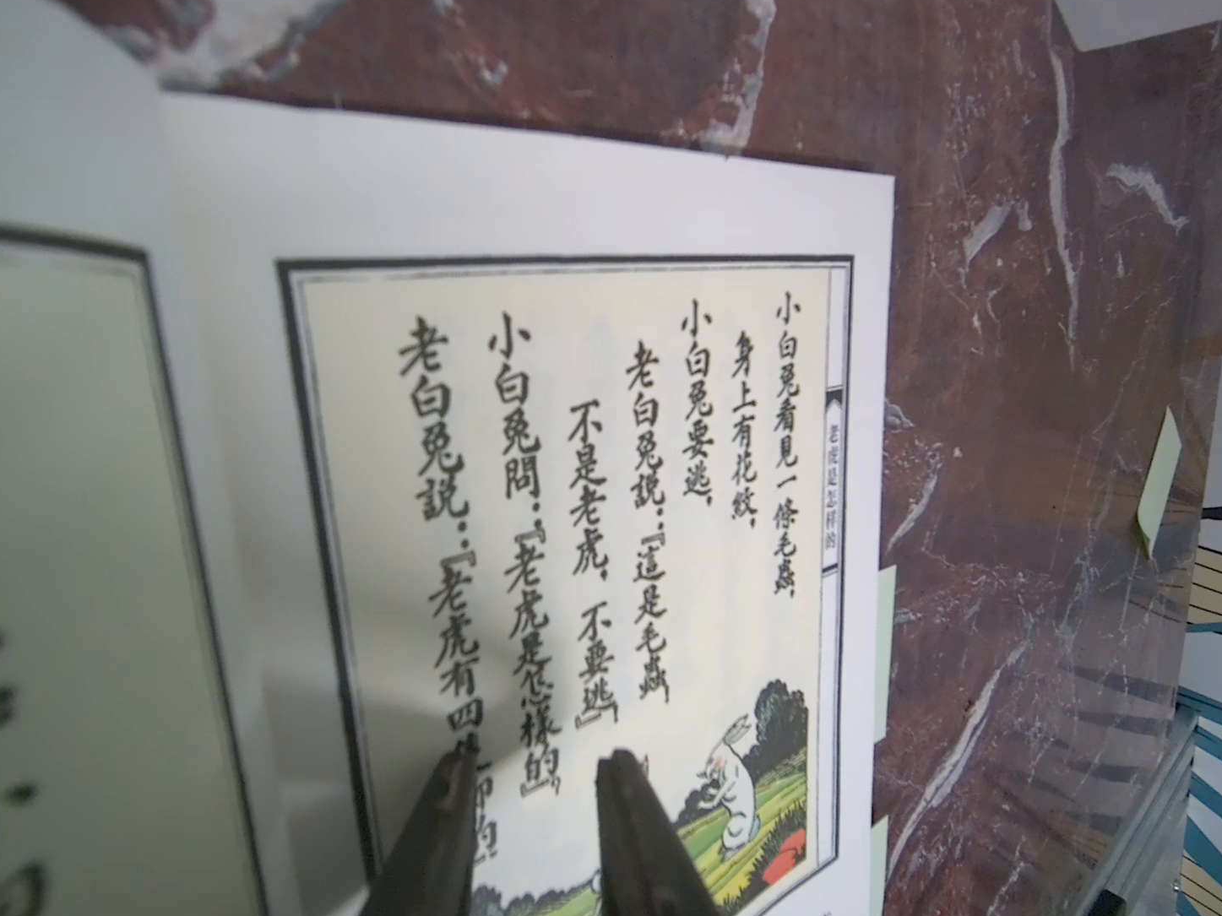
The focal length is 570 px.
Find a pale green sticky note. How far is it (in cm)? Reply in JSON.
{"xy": [1152, 505], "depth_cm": 32.5}
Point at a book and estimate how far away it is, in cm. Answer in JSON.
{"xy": [274, 448], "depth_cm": 7.6}
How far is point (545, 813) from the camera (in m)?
0.109
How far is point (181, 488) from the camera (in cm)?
6.4
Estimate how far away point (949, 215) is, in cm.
16.8
